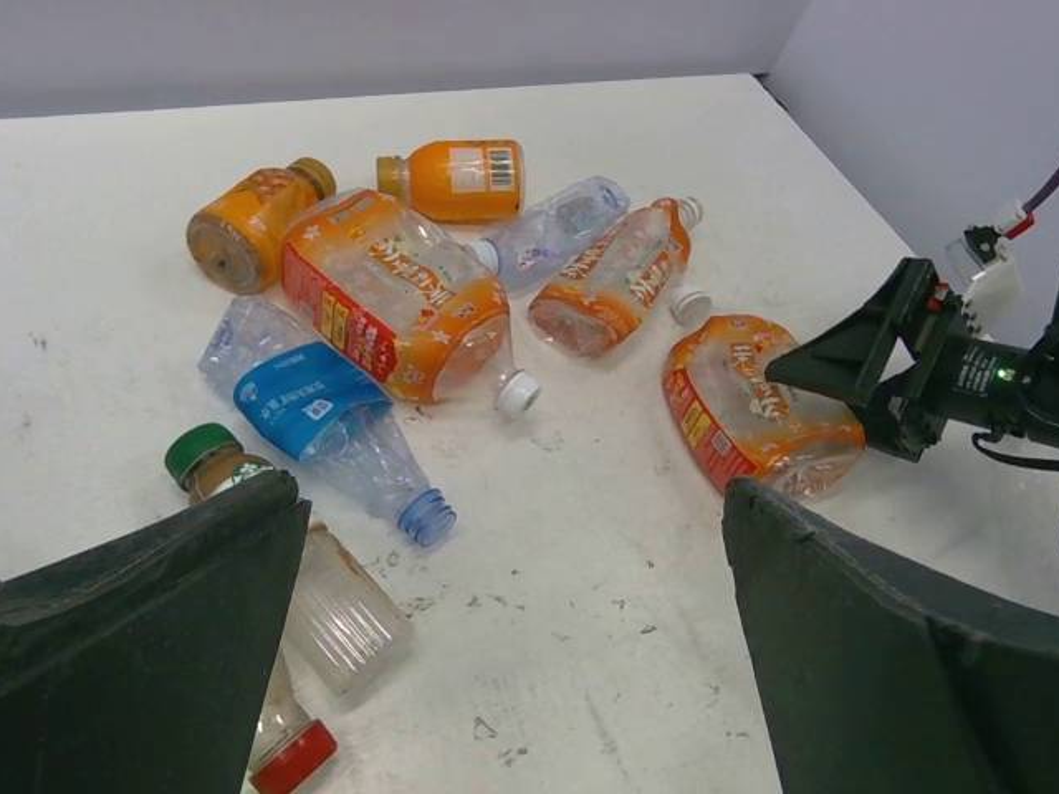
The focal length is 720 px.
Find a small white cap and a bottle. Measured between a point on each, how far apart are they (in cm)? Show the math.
Small white cap: pixel (515, 397), depth ≈ 47.0 cm
Bottle: pixel (237, 227), depth ≈ 47.0 cm
Gap in the image plane ≈ 21.5 cm
Depth gap = 47.0 − 47.0 = 0.0 cm
Distance = √(gap in the image plane² + depth gap²) = √(21.5² + 0.0²) = 21.5 cm
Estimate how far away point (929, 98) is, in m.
0.763
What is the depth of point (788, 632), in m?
0.110
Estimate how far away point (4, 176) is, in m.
0.517
